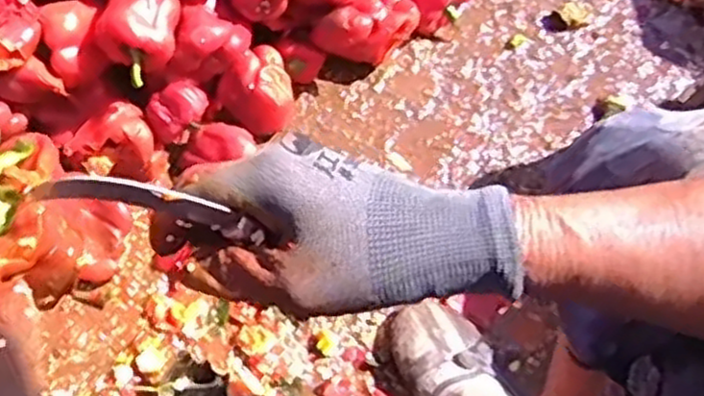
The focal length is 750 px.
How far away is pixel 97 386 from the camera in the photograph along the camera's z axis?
71.5 cm

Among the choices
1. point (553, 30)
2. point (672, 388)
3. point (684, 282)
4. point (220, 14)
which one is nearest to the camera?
point (684, 282)

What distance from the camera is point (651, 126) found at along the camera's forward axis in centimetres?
44.0

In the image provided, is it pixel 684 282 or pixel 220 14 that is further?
pixel 220 14

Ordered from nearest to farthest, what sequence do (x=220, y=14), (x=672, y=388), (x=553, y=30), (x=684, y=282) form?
1. (x=684, y=282)
2. (x=672, y=388)
3. (x=220, y=14)
4. (x=553, y=30)

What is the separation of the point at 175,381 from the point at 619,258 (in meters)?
0.509

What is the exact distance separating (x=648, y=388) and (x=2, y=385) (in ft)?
1.054

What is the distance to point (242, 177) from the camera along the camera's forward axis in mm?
323

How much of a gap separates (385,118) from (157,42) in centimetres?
28.8

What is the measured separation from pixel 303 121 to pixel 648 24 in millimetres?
447

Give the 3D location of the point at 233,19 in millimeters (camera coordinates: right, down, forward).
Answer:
(-126, -190, 783)

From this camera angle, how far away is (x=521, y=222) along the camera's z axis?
1.075 ft

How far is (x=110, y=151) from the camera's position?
0.762m

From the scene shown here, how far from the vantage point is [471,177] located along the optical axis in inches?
34.16

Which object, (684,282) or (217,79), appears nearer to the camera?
(684,282)

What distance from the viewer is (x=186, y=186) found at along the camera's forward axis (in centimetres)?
33.2

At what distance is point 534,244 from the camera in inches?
12.82

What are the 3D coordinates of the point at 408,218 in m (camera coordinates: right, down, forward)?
(0.022, 0.008, 0.323)

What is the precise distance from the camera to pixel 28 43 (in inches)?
27.21

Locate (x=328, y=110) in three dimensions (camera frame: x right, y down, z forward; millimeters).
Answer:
(-28, -101, 866)

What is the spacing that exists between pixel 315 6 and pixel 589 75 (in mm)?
349

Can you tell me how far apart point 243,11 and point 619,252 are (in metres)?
0.546
